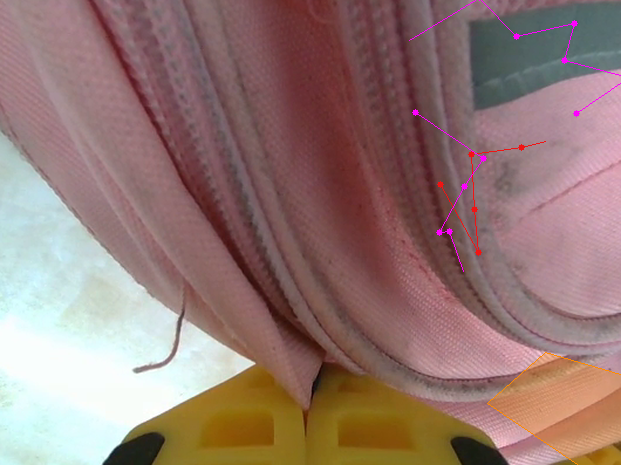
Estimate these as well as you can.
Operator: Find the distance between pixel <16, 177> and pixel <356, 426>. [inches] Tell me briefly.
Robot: Straight-line distance, pixel <16, 177> to pixel <356, 426>: 4.8 inches.
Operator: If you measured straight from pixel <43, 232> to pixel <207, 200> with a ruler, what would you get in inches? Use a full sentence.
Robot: Between pixel <43, 232> and pixel <207, 200>, the distance is 4.1 inches.
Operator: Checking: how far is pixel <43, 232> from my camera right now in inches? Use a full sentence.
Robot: From where the picture was taken, pixel <43, 232> is about 5.6 inches away.
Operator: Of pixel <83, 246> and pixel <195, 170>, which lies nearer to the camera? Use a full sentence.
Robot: Comparing pixel <83, 246> and pixel <195, 170>, the smaller distance from the camera belongs to pixel <195, 170>.
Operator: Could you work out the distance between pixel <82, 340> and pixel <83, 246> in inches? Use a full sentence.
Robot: Pixel <82, 340> and pixel <83, 246> sit about 1.3 inches from each other.
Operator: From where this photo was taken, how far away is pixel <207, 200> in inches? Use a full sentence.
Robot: Seen from the camera, pixel <207, 200> lies at a depth of 2.5 inches.
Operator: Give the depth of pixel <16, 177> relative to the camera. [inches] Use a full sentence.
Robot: Pixel <16, 177> is at a depth of 5.3 inches.
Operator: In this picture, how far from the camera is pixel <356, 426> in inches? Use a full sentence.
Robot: The camera is separated from pixel <356, 426> by 2.8 inches.
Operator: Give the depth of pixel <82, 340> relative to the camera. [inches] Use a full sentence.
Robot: Along the camera's viewing axis, pixel <82, 340> is 6.2 inches out.
